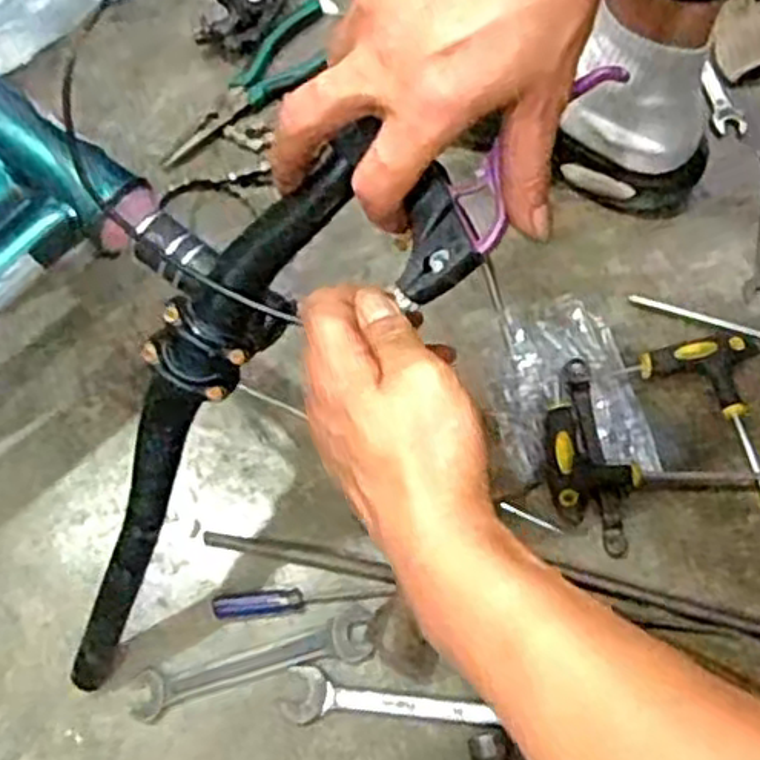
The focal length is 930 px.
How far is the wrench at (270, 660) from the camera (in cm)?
59.7
